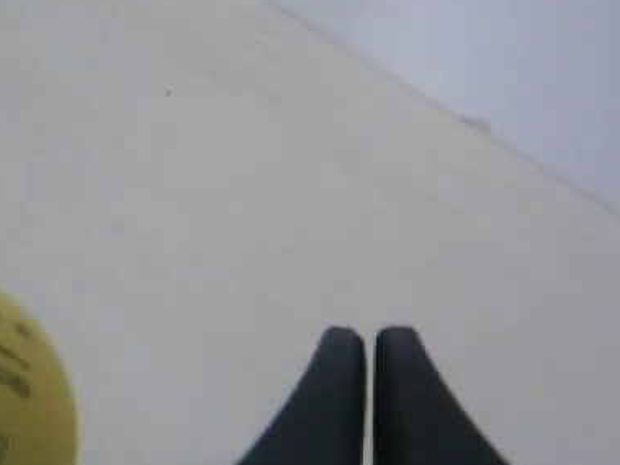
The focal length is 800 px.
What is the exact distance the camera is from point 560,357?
0.366m

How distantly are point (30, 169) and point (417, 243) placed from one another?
186mm

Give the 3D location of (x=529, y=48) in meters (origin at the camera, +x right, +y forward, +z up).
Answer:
(0.126, 0.451, 0.106)

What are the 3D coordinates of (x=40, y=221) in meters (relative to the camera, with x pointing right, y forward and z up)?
(-0.114, 0.359, 0.005)

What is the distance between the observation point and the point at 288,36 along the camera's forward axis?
531 millimetres

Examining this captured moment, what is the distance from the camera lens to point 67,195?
0.374m

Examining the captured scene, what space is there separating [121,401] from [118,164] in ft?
0.443

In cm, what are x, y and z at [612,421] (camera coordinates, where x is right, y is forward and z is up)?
(13.0, 34.6, -8.1)

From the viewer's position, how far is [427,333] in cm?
35.9

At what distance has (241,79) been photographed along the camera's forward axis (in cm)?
47.9

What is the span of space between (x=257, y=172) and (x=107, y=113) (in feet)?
0.273

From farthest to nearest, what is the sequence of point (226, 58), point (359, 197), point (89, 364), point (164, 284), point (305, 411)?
point (226, 58) → point (359, 197) → point (164, 284) → point (89, 364) → point (305, 411)

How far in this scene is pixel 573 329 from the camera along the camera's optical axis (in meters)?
0.382

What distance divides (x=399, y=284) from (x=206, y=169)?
0.372ft

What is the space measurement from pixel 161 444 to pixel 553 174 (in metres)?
0.294

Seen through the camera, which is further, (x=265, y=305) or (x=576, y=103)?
(x=576, y=103)

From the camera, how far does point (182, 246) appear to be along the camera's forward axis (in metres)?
0.366

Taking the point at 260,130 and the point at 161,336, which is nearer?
the point at 161,336

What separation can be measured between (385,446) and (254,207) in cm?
30.8

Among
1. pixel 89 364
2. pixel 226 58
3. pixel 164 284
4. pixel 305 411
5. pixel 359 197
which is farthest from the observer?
pixel 226 58

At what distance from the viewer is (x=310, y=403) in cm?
9.4

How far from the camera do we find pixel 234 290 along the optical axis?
353 mm
